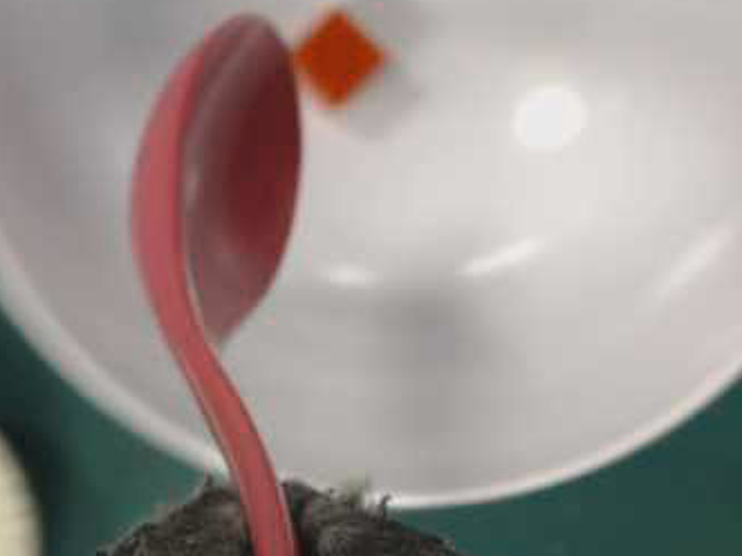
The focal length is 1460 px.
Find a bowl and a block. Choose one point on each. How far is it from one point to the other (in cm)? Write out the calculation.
Bowl: at (617, 297), depth ~ 26.3 cm
Block: at (339, 54), depth ~ 27.6 cm
Offset in the image plane ~ 6.8 cm
Depth offset = 27.6 - 26.3 = 1.3 cm
Distance = sqrt(offset in the image plane**2 + depth offset**2) = sqrt(6.8**2 + 1.3**2) = 6.9 cm
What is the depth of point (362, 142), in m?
0.290
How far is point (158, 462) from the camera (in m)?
0.311
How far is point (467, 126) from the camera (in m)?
0.287
